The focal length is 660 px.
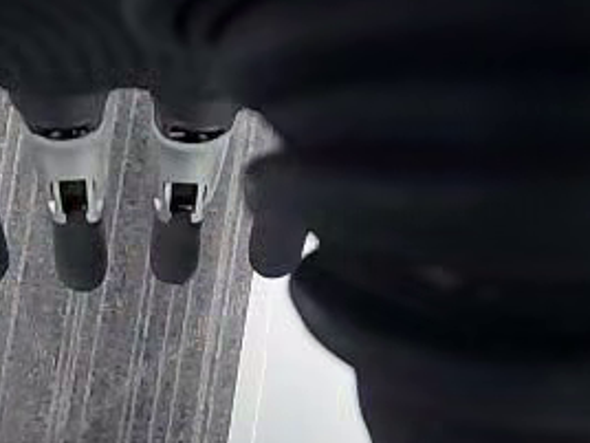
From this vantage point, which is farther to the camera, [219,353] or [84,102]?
[219,353]

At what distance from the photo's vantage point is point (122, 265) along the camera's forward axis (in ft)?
1.759

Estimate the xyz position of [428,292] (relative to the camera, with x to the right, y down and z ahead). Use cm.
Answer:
(1.2, 0.7, 6.4)

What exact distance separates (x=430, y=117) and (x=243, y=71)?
0.020m

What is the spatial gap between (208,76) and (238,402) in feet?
1.590

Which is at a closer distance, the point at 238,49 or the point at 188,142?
the point at 238,49

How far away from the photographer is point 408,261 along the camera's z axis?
6.4 cm

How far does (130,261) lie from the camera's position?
538 mm

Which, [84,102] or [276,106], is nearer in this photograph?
[276,106]

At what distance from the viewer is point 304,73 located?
6.5 centimetres

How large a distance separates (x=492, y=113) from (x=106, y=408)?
0.505 meters

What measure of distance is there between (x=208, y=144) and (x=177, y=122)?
2.2 centimetres

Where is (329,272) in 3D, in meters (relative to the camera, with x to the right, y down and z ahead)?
(0.003, 0.005, 0.069)

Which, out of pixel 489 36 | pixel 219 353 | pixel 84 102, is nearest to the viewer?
pixel 489 36

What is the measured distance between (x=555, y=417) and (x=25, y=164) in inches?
21.06

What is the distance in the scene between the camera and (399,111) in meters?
0.061

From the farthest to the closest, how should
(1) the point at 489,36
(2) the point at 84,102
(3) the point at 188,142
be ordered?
(3) the point at 188,142 > (2) the point at 84,102 > (1) the point at 489,36

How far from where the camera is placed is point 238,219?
57.3 centimetres

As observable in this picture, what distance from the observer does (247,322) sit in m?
0.551

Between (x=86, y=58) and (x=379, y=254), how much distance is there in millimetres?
49

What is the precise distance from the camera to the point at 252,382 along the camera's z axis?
52.8 cm

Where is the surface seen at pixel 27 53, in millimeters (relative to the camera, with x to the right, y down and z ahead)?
(-36, -22, 89)

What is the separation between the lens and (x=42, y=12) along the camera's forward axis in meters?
0.080
